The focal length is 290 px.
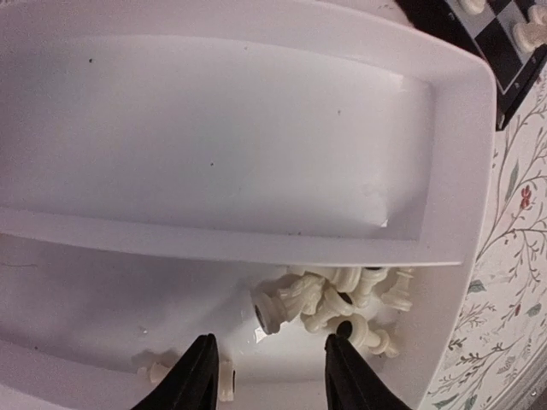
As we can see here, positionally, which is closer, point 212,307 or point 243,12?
point 243,12

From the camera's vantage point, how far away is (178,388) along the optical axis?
61 mm

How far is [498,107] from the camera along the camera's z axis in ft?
0.36

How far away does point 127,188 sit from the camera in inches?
4.14

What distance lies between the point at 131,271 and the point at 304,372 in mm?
97

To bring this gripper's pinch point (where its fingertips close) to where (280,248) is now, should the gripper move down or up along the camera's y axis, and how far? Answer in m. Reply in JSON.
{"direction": "up", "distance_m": 0.035}

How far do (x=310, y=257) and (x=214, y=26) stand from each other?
93 millimetres

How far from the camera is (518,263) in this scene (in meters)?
0.15

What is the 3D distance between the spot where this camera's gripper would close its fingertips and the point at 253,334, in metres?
0.03

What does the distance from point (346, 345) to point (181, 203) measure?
0.08m

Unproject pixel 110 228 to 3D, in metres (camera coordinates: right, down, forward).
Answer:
(-0.062, 0.011, 0.101)

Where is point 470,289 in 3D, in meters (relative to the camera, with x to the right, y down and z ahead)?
(0.121, 0.054, 0.143)

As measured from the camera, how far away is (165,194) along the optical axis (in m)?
0.11

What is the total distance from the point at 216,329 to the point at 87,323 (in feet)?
0.21

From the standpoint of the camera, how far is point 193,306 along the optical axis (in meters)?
0.12

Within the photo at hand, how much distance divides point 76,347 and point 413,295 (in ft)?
0.56

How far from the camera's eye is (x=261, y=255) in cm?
9.6

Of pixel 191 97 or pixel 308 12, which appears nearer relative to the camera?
pixel 308 12

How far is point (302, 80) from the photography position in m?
0.11

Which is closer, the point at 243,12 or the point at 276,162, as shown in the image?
the point at 243,12

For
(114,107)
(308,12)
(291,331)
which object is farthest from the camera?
(291,331)

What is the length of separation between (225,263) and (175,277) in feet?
0.07

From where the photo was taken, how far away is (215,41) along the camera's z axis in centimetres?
10.1

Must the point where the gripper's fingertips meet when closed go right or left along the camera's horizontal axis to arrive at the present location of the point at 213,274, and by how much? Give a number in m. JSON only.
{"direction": "left", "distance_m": 0.024}

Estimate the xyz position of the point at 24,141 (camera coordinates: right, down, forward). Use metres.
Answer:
(-0.108, -0.026, 0.094)

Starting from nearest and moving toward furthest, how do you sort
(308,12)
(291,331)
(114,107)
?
(308,12) → (114,107) → (291,331)

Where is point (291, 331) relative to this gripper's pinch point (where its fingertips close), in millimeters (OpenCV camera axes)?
(9, 8, 31)
